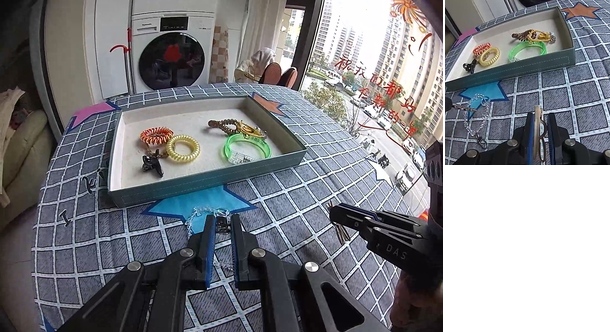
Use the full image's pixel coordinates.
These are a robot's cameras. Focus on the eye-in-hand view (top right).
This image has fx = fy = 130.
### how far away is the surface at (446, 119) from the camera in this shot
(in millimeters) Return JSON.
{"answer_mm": 241}

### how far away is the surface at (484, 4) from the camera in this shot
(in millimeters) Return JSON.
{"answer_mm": 1103}

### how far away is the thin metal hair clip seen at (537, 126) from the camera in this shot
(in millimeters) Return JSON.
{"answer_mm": 118}

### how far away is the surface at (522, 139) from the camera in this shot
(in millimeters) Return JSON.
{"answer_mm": 79}

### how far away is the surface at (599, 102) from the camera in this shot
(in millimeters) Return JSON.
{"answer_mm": 155}

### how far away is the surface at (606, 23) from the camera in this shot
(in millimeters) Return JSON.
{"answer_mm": 256}

